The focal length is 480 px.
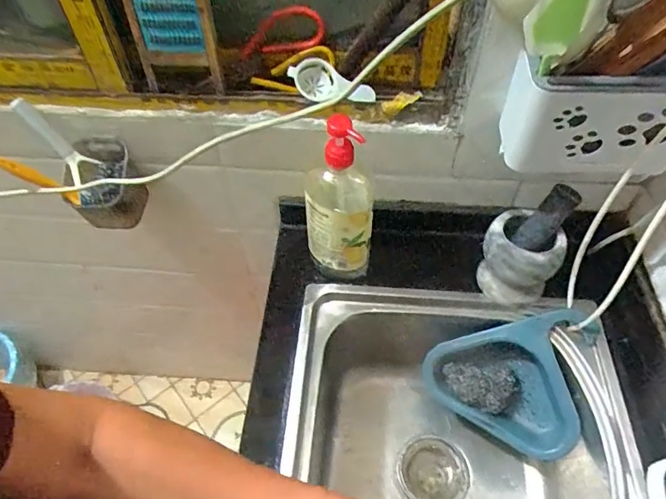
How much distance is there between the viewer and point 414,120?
66.9 cm

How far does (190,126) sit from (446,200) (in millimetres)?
403

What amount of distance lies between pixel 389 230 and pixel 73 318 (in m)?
0.77

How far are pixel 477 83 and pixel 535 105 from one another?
129 mm

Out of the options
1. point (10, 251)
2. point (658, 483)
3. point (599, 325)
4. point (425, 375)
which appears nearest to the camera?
point (658, 483)

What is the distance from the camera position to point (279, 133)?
67.8 cm

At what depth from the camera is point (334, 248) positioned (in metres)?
0.69

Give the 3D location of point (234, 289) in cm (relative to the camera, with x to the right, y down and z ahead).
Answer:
(-21.1, 8.5, 102.7)

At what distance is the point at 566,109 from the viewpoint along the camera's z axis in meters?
0.50

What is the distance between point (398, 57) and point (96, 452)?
0.59 m

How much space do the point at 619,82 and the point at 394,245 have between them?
420 mm

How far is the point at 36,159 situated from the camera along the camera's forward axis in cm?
66.8

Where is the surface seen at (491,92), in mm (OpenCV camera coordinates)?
(206, -204, 625)

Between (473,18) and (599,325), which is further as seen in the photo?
(599,325)

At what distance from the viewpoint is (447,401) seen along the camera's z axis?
72.6cm

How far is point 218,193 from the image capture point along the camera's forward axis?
31.66 inches

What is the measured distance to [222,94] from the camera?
2.219 ft

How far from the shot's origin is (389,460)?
0.79m

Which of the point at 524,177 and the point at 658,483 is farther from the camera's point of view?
the point at 524,177

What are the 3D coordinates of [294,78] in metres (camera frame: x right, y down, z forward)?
(-0.052, -0.232, 0.652)

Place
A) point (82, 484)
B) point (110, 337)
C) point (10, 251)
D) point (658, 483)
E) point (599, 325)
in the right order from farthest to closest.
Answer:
point (110, 337), point (10, 251), point (599, 325), point (658, 483), point (82, 484)

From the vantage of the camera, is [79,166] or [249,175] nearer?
[79,166]

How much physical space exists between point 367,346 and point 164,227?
425 millimetres
